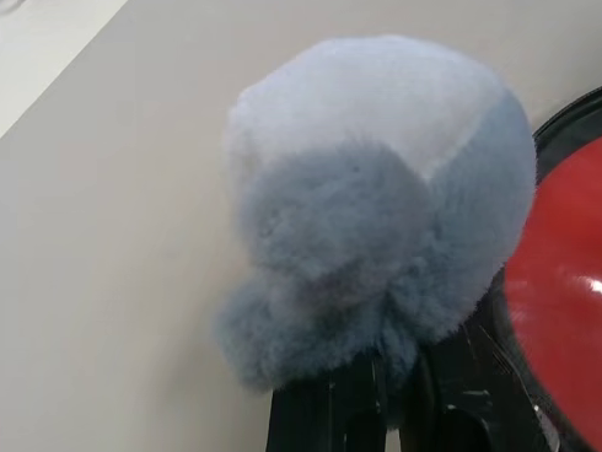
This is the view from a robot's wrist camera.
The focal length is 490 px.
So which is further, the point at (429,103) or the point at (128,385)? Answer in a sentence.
Comparing the point at (429,103) with the point at (128,385), the object at greater depth is the point at (128,385).
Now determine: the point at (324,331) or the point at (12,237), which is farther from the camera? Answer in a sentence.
Of the pair the point at (324,331) and the point at (12,237), the one farther out is the point at (12,237).
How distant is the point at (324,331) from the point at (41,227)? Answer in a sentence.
A straight line from the point at (41,227) to the point at (324,331) would be 10.1 inches long.
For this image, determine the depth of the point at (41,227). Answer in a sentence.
Along the camera's viewing axis, the point at (41,227) is 10.8 inches out.
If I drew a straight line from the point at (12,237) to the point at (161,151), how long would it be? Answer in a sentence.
The straight-line distance between the point at (12,237) and the point at (161,151) is 3.8 inches.
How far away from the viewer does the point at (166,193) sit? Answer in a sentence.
The range from the camera to the point at (166,193) is 9.9 inches.
